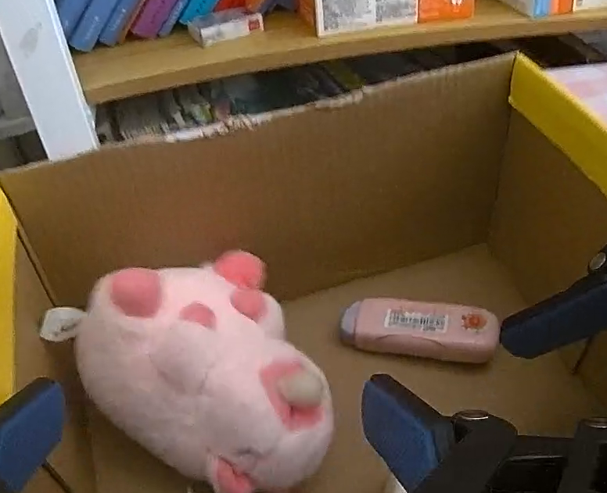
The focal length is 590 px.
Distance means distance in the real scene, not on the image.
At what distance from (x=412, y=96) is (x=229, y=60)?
23.0 cm

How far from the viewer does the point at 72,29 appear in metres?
0.439

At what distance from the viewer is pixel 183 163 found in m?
0.229

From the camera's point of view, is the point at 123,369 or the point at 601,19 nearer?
the point at 123,369

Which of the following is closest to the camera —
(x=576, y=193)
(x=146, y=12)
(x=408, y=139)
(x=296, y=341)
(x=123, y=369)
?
(x=123, y=369)

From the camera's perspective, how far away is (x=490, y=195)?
300 mm

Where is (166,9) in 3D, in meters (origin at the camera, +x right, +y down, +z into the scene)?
(-0.110, -0.198, 0.449)

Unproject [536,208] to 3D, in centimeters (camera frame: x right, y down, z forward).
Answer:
(11.4, -1.8, 26.7)

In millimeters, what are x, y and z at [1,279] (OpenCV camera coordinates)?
(-102, 11, 180)

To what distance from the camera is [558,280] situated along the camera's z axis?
26.5 cm

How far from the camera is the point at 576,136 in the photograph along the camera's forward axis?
8.80 inches

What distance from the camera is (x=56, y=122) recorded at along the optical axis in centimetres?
40.1

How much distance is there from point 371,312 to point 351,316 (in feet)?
0.033

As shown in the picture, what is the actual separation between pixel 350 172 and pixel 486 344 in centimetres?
10.1

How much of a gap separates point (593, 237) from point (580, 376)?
2.88 inches

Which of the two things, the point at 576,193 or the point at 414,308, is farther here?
the point at 414,308

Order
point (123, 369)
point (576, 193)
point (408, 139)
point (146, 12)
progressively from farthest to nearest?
point (146, 12) → point (408, 139) → point (576, 193) → point (123, 369)

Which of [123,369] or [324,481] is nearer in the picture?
[123,369]

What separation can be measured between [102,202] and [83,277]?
42mm

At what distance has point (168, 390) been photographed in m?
0.203

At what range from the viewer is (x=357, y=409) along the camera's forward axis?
260 mm

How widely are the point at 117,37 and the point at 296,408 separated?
37.5 centimetres

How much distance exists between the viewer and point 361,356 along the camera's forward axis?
28.0 centimetres
